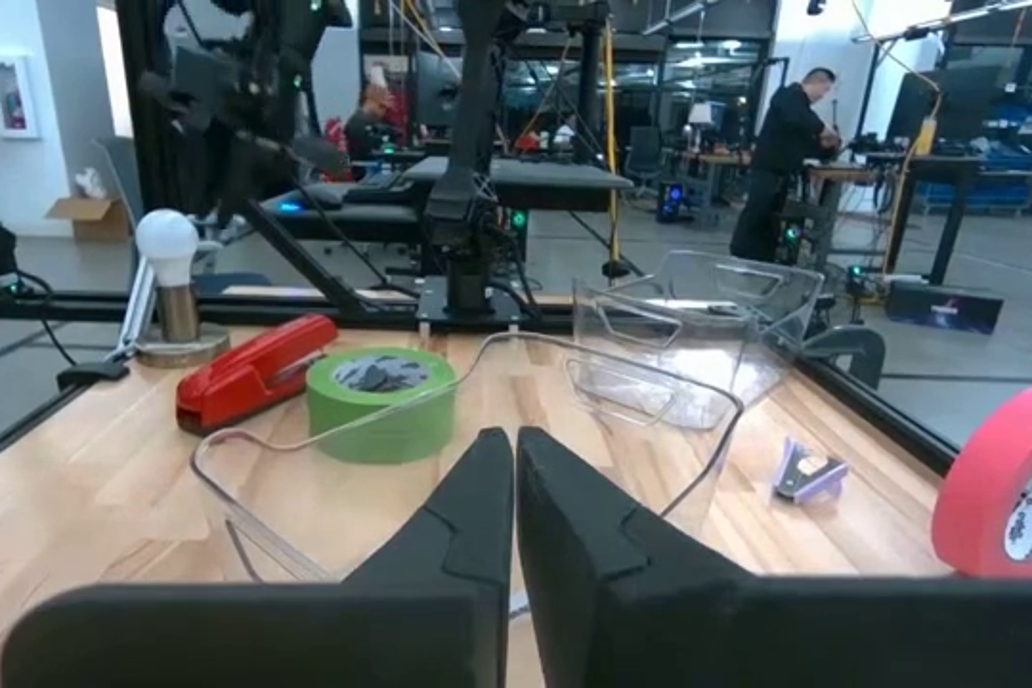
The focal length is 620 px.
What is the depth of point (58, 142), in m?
5.017
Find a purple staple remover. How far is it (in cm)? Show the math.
Pixel: (803, 480)
Edges: (780, 465), (840, 491)
Size in pixels = sqrt((840 - 780)^2 + (491 - 465)^2) = 65 px
Real size: about 4.9 cm
Distance = focal length * real size / size in pixels = 620 * 4.9 / 65 = 46.7 cm
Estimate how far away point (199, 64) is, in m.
0.467
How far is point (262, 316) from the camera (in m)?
0.767
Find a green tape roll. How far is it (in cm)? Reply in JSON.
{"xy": [406, 373], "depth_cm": 51.2}
